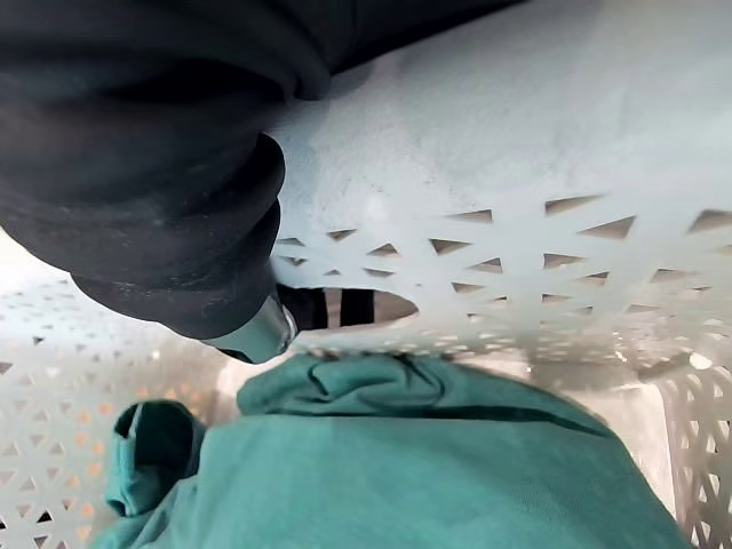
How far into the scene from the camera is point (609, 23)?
4.5cm

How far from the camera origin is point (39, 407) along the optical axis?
17.5cm

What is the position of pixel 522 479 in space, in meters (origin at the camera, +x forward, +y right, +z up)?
(0.116, 0.056, -0.064)

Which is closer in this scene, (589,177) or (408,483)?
(589,177)

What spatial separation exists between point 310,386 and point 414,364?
0.172 feet

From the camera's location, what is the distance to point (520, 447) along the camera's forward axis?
12.6 centimetres

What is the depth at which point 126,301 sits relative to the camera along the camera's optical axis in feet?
0.223

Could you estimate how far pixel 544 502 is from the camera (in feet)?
0.364

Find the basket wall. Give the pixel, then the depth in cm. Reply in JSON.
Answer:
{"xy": [516, 229], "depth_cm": 7.3}

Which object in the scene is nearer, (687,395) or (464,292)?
(464,292)

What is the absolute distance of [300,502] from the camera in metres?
0.129

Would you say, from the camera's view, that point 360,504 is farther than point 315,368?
No

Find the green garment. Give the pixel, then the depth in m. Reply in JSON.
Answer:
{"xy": [400, 480], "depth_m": 0.124}

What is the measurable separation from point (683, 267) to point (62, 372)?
0.259 meters

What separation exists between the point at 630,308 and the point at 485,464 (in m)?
0.069

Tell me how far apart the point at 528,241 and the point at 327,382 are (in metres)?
0.119

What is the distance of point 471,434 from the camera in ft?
0.432

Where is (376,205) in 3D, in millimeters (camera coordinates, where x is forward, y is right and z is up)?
(73, 4, 18)

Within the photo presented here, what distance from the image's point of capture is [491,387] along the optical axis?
0.521 ft
